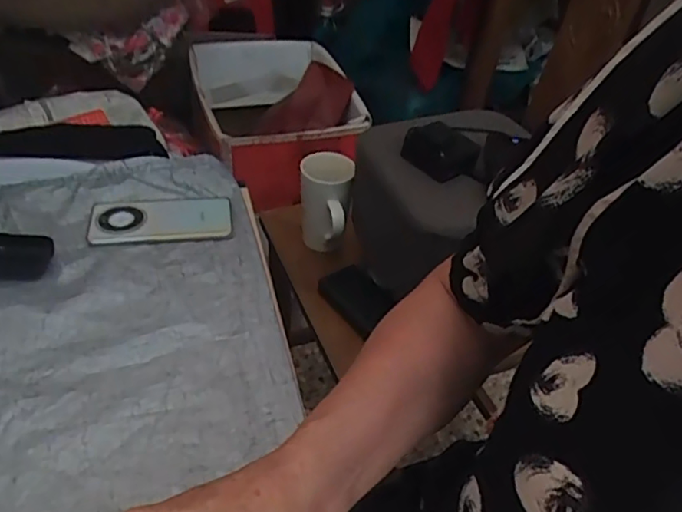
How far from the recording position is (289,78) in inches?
73.34

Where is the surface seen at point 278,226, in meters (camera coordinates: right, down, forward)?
(-0.111, -0.051, 1.015)

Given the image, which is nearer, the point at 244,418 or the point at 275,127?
the point at 244,418

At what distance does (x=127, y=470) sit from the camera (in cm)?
44.8

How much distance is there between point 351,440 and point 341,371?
0.512m

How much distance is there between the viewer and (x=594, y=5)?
0.795 meters

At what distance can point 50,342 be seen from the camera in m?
0.533

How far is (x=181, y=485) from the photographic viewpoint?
444 mm

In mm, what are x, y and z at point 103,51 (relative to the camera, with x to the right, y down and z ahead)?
(-505, -434, 1228)

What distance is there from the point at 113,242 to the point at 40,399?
0.212 m

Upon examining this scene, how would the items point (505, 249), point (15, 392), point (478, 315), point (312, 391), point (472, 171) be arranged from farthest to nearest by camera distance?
point (312, 391) → point (472, 171) → point (15, 392) → point (478, 315) → point (505, 249)

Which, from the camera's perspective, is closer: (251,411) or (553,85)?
(251,411)

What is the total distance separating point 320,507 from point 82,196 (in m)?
0.550

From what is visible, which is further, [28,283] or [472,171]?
[472,171]

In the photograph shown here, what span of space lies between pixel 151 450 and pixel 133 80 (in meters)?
1.090

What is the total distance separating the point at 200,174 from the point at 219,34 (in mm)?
1349

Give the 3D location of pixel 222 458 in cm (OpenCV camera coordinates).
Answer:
(-9.6, 16.5, 46.4)

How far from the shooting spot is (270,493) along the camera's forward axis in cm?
26.1

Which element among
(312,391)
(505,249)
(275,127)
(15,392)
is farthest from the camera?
(275,127)

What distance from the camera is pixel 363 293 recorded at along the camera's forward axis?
920 mm

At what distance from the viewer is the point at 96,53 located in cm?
122.2

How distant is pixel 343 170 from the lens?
0.891 metres

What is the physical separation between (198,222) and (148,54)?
0.810 meters
